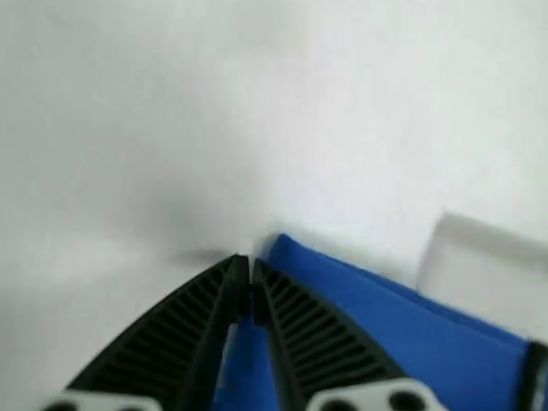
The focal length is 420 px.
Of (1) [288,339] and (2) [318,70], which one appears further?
(2) [318,70]

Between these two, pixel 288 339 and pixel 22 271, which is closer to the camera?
pixel 288 339

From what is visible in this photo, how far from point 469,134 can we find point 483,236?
0.03m

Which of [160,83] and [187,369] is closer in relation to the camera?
[187,369]

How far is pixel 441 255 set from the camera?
140mm

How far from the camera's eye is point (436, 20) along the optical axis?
125 mm

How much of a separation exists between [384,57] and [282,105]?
0.109 feet

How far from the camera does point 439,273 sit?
5.55 inches

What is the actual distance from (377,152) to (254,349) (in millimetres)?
76

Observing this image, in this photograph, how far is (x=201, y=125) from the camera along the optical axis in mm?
123

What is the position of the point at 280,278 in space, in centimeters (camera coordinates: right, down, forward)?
(0.2, 2.1, 11.8)

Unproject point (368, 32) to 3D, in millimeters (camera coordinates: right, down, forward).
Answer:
(28, -50, 124)

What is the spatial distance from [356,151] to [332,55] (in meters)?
0.03

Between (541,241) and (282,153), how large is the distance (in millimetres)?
92

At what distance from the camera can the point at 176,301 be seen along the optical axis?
106 millimetres

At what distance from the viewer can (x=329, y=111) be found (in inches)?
4.97

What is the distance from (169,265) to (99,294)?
23mm

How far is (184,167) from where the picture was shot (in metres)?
0.12

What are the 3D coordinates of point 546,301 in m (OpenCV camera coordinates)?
(0.094, 0.033, 0.147)

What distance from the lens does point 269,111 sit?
0.12 meters

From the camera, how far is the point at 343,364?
8.7 centimetres
